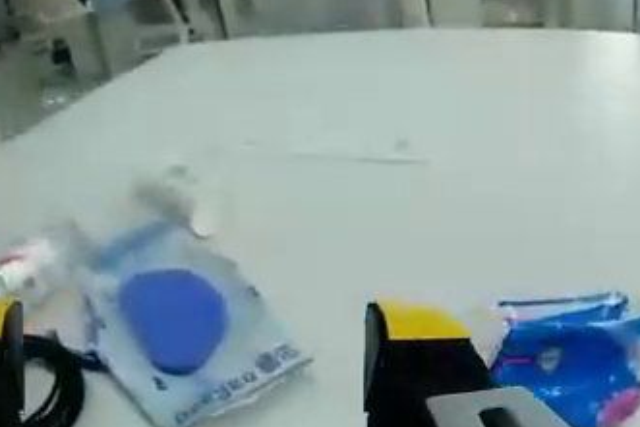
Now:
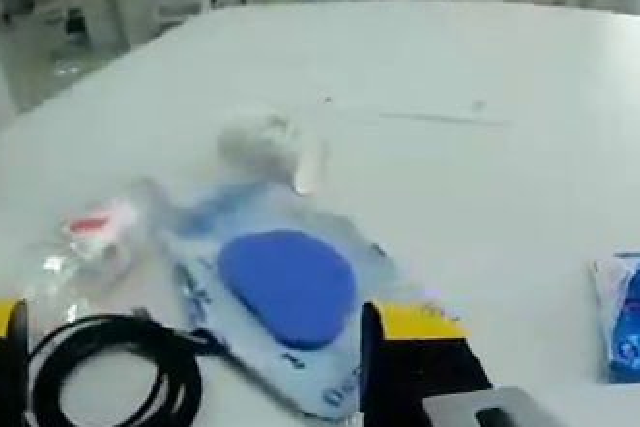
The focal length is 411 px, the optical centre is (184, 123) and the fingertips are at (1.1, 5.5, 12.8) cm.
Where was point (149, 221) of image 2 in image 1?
[68, 258]
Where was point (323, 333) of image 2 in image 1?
[190, 361]
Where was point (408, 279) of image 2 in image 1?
[275, 318]
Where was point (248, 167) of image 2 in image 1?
[159, 210]
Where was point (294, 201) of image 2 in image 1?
[191, 243]
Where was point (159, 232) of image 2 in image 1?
[76, 268]
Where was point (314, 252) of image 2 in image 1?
[197, 290]
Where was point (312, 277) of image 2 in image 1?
[191, 312]
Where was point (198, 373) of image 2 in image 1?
[82, 388]
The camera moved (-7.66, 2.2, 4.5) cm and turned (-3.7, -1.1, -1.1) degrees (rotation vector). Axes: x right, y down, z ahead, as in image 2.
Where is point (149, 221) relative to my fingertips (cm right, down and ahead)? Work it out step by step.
In image 1: (68, 258)
Lens distortion: too large to triangulate
Depth by eye ≈ 32.3 cm
Right of the camera ≈ -2.8 cm
Down from the camera ≈ 7.9 cm
From the fingertips = (right, down, depth) - fingertips = (-2.8, 7.9, 32.3) - (1.1, 5.5, 12.8) = (-3.9, 2.4, 19.5) cm
Between the fingers? no
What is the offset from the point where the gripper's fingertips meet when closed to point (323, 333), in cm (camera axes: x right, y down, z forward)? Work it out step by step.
In image 1: (190, 361)
Lens distortion: too large to triangulate
Depth by eye ≈ 20.7 cm
Right of the camera ≈ 8.1 cm
Down from the camera ≈ 12.3 cm
From the fingertips = (right, down, depth) - fingertips = (8.1, 12.3, 20.7) - (1.1, 5.5, 12.8) = (7.0, 6.8, 7.9) cm
Between the fingers? no
